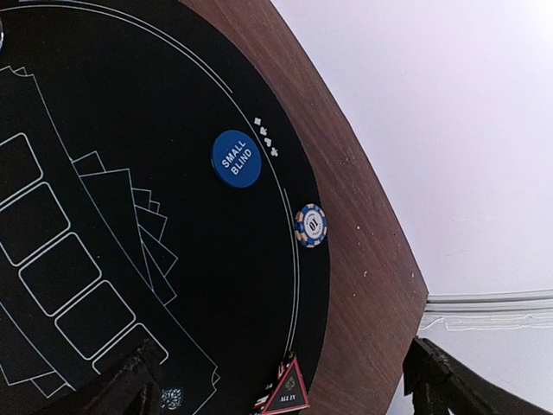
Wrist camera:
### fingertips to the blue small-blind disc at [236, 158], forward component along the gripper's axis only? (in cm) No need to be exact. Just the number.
17

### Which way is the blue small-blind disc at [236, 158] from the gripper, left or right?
left

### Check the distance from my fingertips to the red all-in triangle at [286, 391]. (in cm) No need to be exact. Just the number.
17

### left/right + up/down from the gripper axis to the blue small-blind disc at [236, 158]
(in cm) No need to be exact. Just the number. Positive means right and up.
-4, 3

